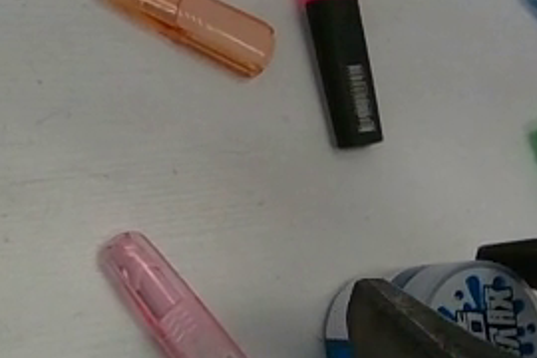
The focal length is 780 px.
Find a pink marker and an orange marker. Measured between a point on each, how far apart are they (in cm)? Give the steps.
Pink marker: at (176, 321), depth ≈ 32.0 cm
Orange marker: at (183, 18), depth ≈ 34.6 cm
Difference across the image ≈ 13.0 cm
Depth difference = 34.6 − 32.0 = 2.6 cm
Straight-line distance = √(difference across the image² + depth difference²) = √(13.0² + 2.6²) = 13.3 cm
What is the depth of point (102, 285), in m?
0.325
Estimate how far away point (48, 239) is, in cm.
32.0
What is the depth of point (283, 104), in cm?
37.1
